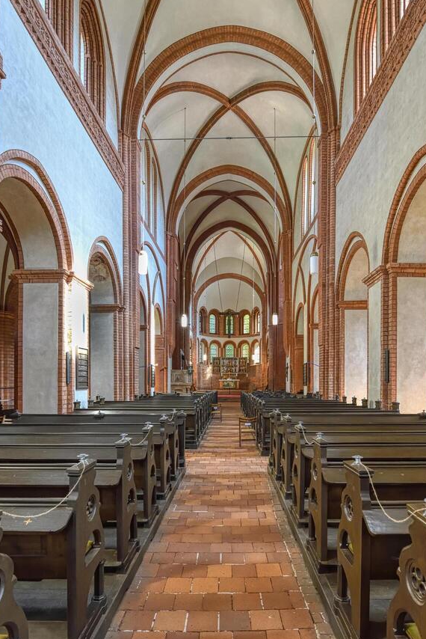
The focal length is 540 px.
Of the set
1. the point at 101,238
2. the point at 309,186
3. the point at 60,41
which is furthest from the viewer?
the point at 309,186

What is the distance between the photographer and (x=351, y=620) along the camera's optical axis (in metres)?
3.08

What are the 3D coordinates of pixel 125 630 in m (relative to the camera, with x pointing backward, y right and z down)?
(-3.40, -0.54, 1.93)

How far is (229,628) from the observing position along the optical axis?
11.2 ft

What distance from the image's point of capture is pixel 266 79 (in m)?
17.7

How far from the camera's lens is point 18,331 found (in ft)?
31.6

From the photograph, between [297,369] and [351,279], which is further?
[297,369]

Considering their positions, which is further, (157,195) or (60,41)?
(157,195)

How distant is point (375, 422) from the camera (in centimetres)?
677

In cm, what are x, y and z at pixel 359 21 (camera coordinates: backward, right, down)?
(-1172, 329, -667)

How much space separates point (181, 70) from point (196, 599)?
16268 mm

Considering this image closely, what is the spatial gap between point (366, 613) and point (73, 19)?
10967mm

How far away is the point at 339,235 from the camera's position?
13950 mm

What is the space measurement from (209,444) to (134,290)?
557cm

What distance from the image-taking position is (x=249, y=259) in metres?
40.3

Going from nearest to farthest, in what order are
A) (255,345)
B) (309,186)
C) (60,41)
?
(60,41) < (309,186) < (255,345)

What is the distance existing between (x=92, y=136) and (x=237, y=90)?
8875 millimetres

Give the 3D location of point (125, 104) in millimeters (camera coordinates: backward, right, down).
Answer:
(-14600, -2393, -5913)

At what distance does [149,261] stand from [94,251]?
7.07 metres

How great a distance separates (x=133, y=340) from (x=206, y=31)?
9.06 metres

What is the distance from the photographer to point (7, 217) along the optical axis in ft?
31.4

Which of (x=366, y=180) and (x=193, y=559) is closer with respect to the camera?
(x=193, y=559)

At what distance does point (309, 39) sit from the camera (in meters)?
13.8
